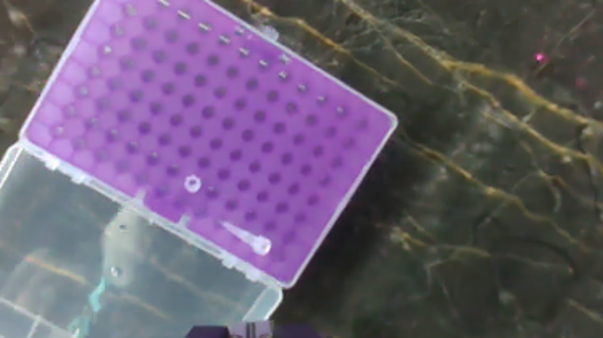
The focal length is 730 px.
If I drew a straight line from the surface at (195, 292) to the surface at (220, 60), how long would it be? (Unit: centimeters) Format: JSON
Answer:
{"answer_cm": 11.9}
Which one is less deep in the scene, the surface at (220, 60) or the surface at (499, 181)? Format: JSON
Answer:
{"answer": "surface at (220, 60)"}
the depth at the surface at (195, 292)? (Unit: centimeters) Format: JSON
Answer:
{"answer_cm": 33.8}
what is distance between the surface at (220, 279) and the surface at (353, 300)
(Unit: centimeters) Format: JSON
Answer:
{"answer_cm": 6.5}
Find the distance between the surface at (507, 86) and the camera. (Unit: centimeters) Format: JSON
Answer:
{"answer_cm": 33.6}
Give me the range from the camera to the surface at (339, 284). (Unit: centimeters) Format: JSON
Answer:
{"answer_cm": 34.9}
